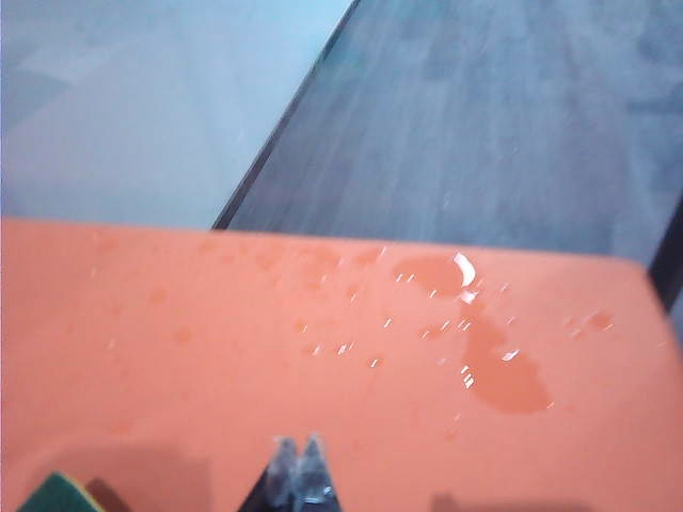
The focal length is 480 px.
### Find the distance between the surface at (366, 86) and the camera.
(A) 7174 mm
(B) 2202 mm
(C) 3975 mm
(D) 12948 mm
B

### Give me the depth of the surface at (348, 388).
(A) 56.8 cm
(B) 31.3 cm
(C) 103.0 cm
B

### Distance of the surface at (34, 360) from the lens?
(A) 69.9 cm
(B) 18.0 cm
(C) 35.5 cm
C

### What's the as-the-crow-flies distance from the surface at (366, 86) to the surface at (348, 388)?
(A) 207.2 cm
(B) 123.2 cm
A

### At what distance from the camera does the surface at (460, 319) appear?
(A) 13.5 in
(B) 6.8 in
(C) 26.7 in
A

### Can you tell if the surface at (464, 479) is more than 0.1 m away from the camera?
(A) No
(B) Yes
B

